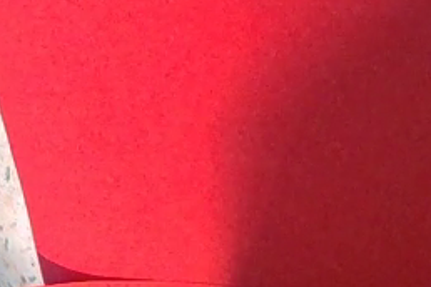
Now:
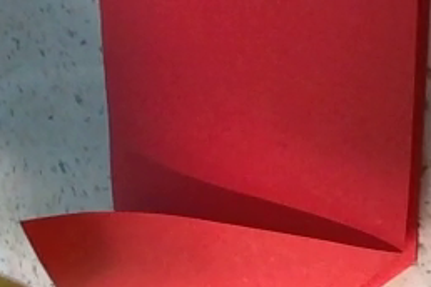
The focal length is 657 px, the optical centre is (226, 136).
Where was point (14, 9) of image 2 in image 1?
out of view
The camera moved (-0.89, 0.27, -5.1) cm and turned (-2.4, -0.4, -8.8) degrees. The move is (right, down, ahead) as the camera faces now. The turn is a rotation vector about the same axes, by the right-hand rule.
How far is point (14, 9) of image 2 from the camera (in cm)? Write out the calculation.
In image 1: out of view, so can't triangulate
Estimated depth ≈ 21.6 cm
